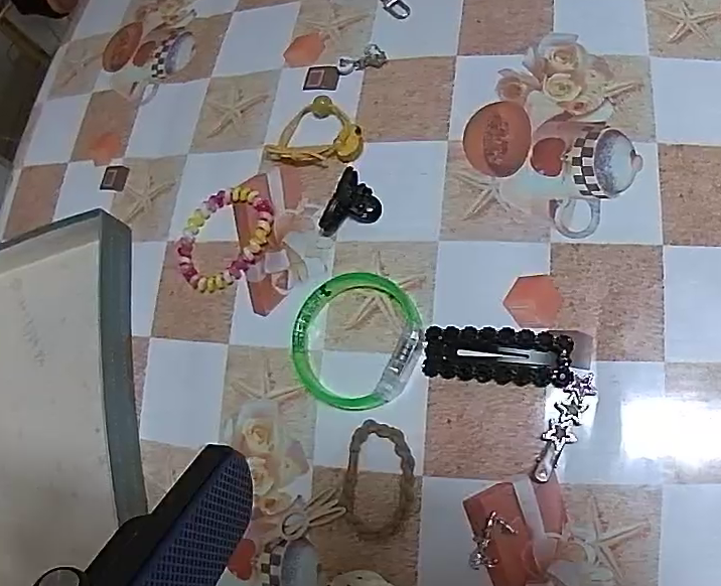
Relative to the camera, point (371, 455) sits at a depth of 33.2cm.
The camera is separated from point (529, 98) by 36.0cm.
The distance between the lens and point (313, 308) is 36.5cm.
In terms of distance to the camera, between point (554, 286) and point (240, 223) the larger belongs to point (240, 223).
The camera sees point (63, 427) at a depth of 39.5cm.
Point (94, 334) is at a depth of 40.6cm.
